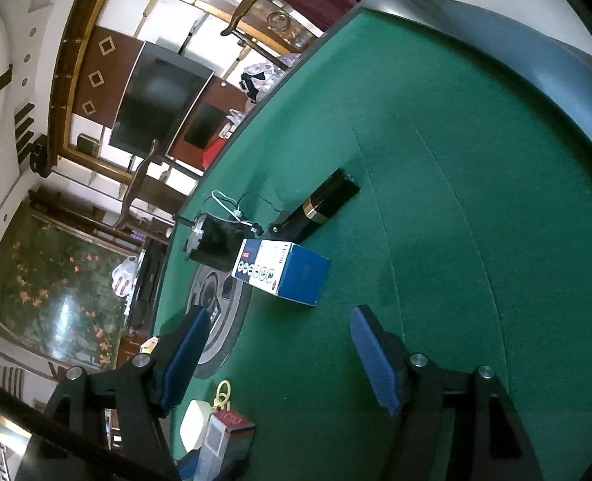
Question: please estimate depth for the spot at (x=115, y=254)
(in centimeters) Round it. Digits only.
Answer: 266

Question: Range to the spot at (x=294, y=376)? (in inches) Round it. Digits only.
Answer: 6

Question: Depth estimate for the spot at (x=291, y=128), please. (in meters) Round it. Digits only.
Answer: 0.32

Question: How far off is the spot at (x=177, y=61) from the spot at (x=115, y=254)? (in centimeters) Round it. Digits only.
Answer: 246

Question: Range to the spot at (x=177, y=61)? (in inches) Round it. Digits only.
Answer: 56

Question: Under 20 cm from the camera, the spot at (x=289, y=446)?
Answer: Yes

